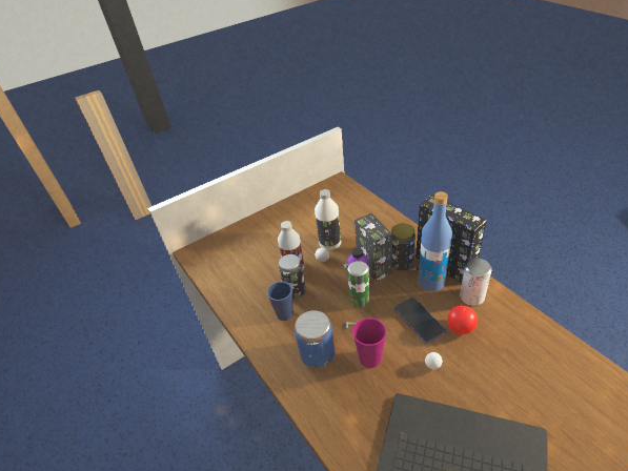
Prompt: Give the depth of the laptop located at (468, 468) relative to the camera.
A: 0.402 m B: 0.883 m
Response: B

Prompt: which of the jar located at (315, 339) and the box located at (375, 245) does the camera see from farther away
A: the box B: the jar
Response: A

Prompt: I'd like to know the distance between the box located at (375, 245) and the laptop located at (468, 468).
A: 1.023 m B: 1.848 m C: 0.566 m
Response: C

Prompt: Camera-to-phone located at (420, 320) range?
A: 1.863 m B: 1.172 m
Response: B

Prompt: Is the separation between the surface at (548, 364) and the camera under 2 m?
A: No B: Yes
Response: B

Prompt: Which is the closer of the two, the surface at (509, 466) or the surface at (8, 375)?
A: the surface at (509, 466) B: the surface at (8, 375)
Response: A

Prompt: The surface at (104, 331) and the surface at (284, 398): which of them is farther from the lens?
A: the surface at (284, 398) B: the surface at (104, 331)
Response: B

